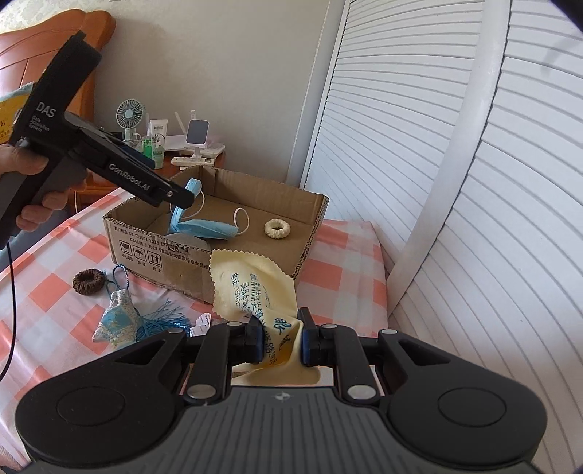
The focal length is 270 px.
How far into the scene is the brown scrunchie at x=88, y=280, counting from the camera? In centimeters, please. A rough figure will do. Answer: 30 cm.
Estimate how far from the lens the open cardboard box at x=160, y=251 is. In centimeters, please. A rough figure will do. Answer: Roughly 29 cm.
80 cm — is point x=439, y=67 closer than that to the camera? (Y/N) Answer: Y.
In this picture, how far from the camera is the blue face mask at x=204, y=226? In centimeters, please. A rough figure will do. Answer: Around 37 cm.
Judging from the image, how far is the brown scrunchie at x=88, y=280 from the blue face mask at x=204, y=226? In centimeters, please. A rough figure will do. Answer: About 18 cm apart.
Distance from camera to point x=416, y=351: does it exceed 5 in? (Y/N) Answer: N.
